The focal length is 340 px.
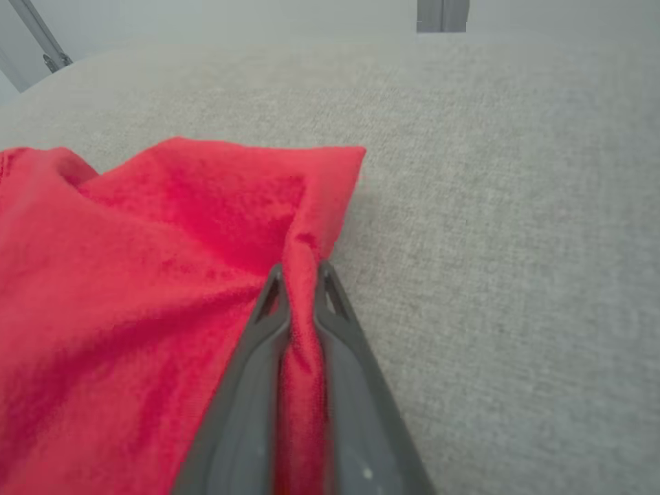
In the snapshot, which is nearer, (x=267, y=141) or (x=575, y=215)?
(x=575, y=215)

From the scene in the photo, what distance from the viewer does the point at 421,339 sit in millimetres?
107

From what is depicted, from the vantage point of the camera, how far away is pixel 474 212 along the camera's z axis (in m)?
0.13

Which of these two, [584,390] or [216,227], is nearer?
[584,390]

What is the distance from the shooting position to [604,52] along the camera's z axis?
0.20 metres

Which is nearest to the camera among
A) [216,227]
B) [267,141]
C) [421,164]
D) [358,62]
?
[216,227]

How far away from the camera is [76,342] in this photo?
0.316 feet

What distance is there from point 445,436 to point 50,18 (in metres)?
1.20

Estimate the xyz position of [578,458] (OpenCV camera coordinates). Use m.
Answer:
(0.060, 0.051, 0.086)

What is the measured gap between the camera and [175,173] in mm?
130

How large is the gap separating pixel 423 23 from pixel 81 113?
49.8 centimetres

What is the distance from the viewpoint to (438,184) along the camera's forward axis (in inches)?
5.69

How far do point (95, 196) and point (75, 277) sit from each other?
0.134ft

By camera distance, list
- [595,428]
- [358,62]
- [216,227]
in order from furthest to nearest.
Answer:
[358,62] → [216,227] → [595,428]

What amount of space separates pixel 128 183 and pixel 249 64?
0.557ft

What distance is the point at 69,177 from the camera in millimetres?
147

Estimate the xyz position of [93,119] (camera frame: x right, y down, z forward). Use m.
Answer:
(-0.186, -0.102, 0.243)

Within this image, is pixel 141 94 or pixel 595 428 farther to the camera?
pixel 141 94

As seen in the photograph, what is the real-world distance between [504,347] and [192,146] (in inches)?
5.04

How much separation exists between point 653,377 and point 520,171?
82 millimetres

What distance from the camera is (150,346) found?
103 millimetres

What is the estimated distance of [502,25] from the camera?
1.612 ft

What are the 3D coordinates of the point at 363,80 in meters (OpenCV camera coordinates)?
(0.020, -0.103, 0.210)
